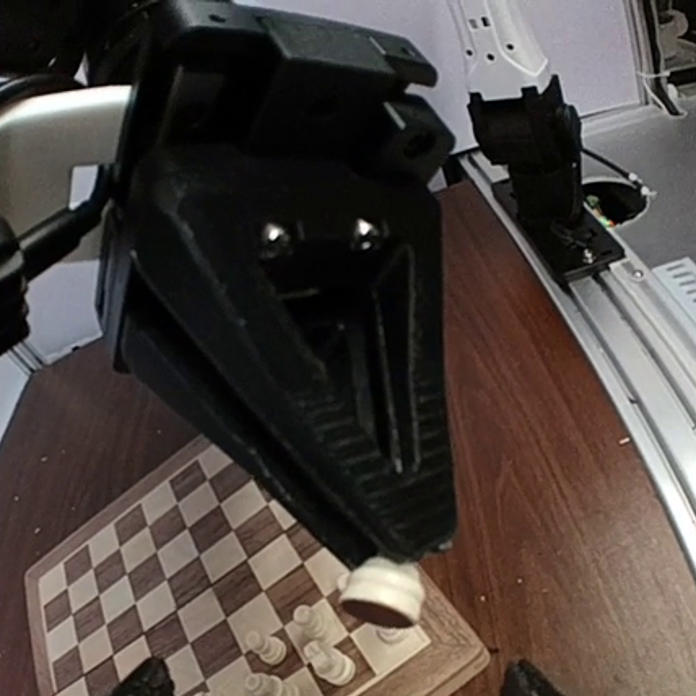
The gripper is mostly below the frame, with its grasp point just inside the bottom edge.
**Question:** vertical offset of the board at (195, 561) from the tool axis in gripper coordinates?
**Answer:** 0.162m down

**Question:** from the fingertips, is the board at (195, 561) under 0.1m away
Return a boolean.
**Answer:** false

